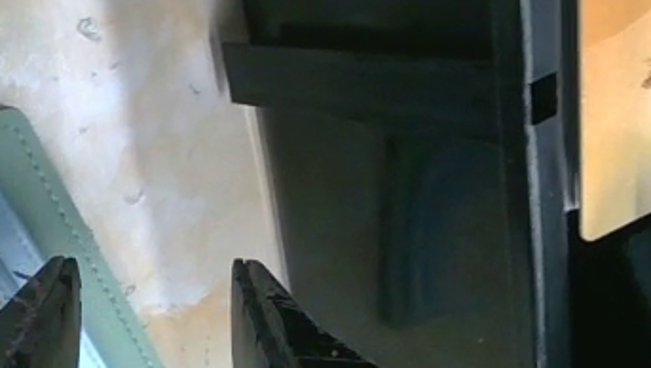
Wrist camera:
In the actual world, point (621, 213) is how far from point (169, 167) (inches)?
approximately 3.6 inches
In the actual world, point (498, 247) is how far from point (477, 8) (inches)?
approximately 1.7 inches
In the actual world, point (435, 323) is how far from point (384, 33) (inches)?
approximately 2.5 inches
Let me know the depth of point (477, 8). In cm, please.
approximately 14.1 centimetres
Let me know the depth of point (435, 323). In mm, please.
approximately 180 millimetres
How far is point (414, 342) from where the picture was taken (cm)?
approximately 18.9 centimetres
